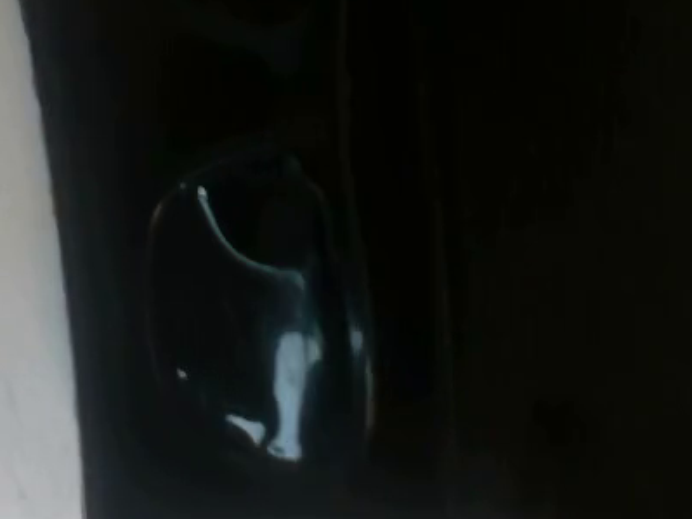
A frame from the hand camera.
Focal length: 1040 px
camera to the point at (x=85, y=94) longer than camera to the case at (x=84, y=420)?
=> no
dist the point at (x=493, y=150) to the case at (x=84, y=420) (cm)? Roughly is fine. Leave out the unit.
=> 9
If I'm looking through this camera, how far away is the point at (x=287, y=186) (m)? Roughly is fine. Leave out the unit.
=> 0.17
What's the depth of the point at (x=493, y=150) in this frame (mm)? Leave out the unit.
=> 170
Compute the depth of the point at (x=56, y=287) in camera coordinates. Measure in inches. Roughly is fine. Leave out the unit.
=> 8
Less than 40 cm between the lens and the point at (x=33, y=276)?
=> yes
